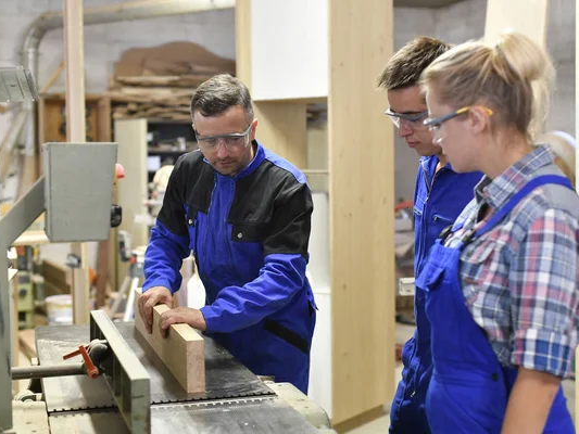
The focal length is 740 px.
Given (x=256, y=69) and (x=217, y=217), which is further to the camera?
(x=256, y=69)

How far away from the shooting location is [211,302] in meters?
2.16

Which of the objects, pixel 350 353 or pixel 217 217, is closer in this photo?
pixel 217 217

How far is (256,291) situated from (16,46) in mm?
5453

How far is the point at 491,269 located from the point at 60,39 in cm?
625

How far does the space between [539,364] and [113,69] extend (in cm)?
625

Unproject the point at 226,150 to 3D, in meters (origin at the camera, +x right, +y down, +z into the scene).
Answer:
(-0.17, -0.18, 1.96)

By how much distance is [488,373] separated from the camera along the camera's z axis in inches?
47.2

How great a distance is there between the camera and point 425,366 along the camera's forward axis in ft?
5.30

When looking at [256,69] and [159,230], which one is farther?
[256,69]

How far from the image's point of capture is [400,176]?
7213mm

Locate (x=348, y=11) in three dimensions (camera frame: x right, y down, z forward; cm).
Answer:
(28, -98, 352)

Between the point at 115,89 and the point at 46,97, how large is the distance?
0.62 metres

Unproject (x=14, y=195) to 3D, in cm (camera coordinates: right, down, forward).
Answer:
(-244, -19, 660)

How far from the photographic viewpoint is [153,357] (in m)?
1.89

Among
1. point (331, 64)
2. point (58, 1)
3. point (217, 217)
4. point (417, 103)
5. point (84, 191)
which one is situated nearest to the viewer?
point (84, 191)

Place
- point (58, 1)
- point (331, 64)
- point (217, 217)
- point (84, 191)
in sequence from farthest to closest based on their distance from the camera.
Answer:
point (58, 1), point (331, 64), point (217, 217), point (84, 191)

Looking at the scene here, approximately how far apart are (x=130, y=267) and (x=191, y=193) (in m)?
3.04

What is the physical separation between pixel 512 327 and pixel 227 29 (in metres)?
6.27

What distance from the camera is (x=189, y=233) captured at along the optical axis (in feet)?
7.28

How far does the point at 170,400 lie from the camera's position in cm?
157

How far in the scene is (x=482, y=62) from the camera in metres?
1.17

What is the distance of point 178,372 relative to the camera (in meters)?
1.69
